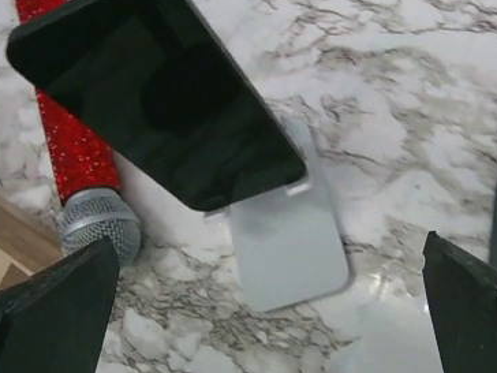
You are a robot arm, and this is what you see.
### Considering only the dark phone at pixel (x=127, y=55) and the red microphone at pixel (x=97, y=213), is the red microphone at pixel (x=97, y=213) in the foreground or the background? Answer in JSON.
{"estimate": "the background"}

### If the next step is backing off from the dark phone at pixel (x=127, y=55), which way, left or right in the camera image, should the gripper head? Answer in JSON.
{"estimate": "right"}

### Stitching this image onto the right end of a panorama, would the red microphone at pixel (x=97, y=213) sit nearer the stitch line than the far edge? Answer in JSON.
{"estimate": "yes"}

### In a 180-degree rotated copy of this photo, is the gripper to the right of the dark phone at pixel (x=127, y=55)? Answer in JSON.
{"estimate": "no"}

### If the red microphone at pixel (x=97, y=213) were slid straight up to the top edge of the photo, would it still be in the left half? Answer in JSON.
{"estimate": "yes"}

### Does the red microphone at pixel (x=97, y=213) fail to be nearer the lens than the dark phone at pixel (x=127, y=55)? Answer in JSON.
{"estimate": "yes"}

